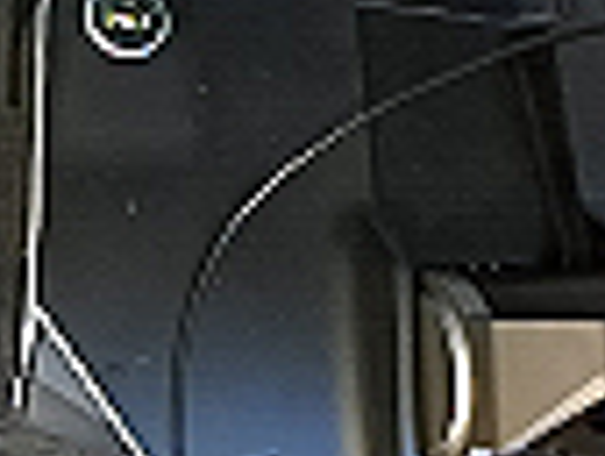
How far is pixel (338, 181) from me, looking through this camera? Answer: around 469 mm
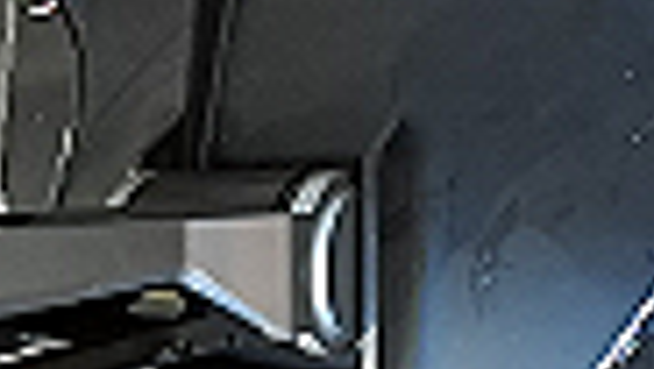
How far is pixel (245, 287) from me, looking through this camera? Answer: around 346 mm
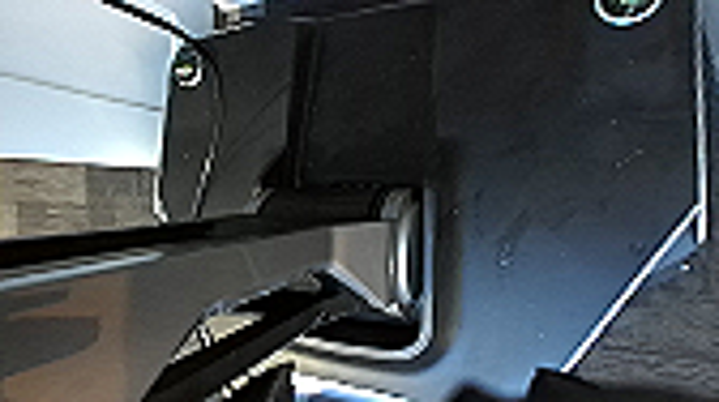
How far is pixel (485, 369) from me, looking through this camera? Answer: around 370 mm
